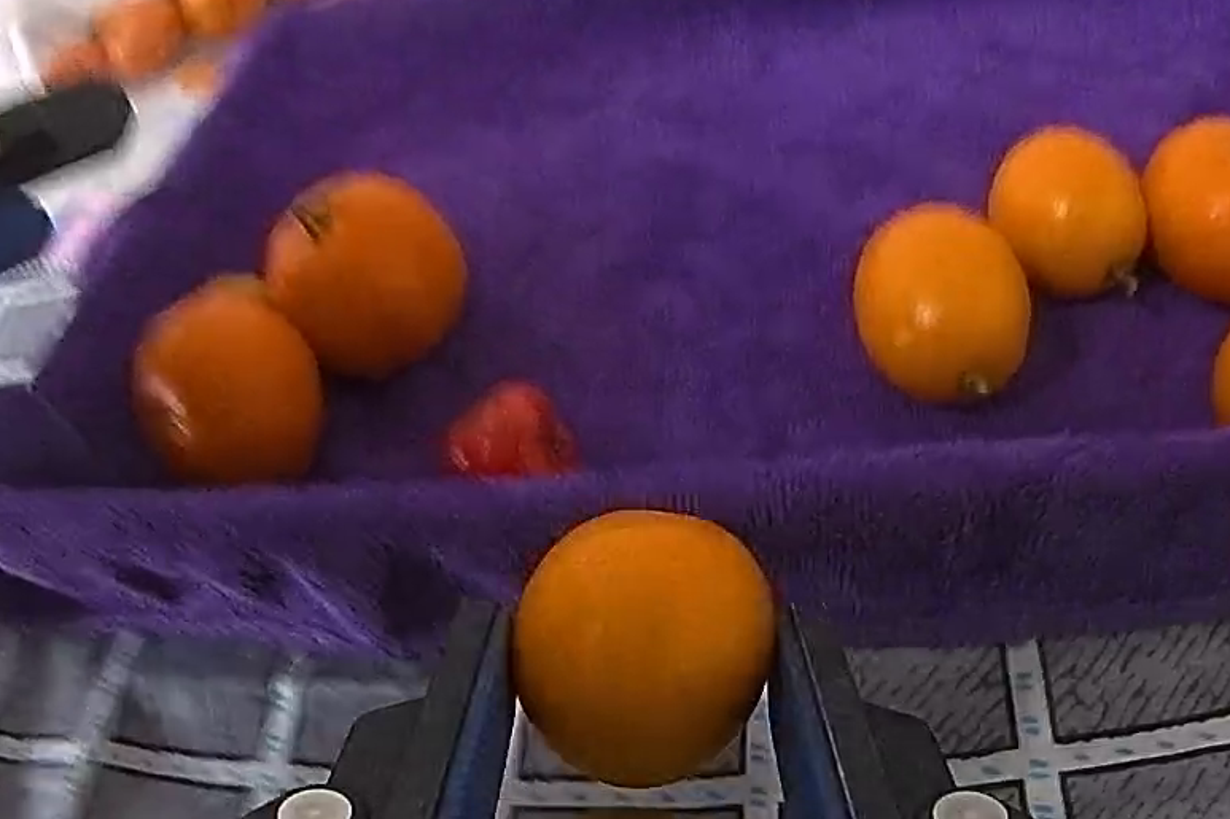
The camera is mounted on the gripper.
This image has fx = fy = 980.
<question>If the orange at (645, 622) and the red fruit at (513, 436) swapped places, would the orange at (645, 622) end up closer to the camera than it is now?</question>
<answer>no</answer>
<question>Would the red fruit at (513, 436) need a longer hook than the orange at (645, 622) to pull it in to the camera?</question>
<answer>yes</answer>
